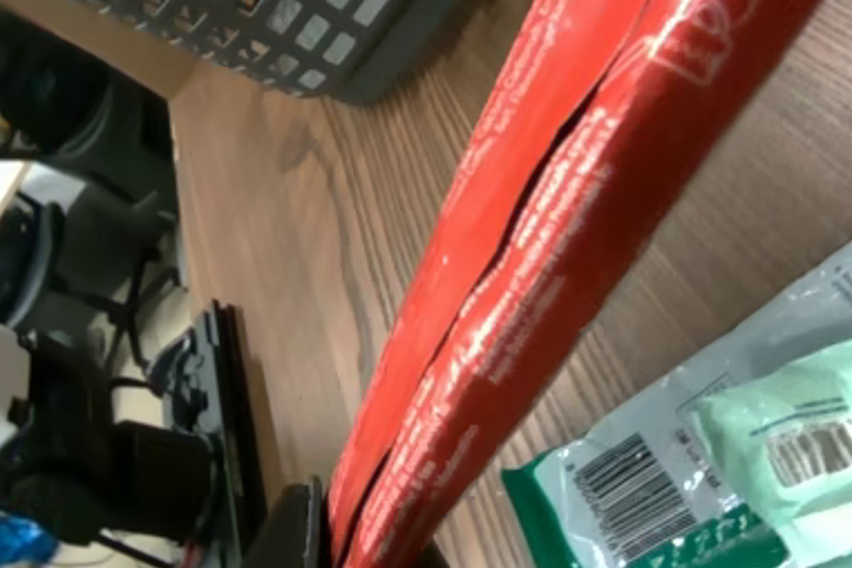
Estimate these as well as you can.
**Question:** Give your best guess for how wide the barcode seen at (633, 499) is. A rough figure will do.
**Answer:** It measures about 29 mm.

